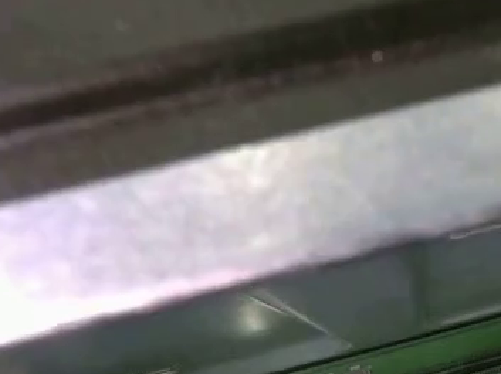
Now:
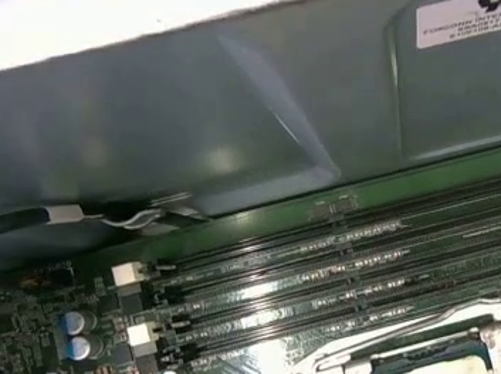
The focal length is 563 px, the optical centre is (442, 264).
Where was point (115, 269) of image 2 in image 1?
out of view
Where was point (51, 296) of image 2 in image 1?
out of view
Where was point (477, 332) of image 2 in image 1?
out of view
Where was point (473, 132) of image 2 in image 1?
out of view
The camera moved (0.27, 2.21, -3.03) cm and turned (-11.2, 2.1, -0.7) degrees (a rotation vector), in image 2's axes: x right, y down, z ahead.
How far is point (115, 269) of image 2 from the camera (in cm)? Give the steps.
In image 1: out of view, so can't triangulate
Estimated depth ≈ 18.4 cm
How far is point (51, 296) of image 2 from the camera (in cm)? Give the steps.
In image 1: out of view, so can't triangulate
Estimated depth ≈ 20.0 cm
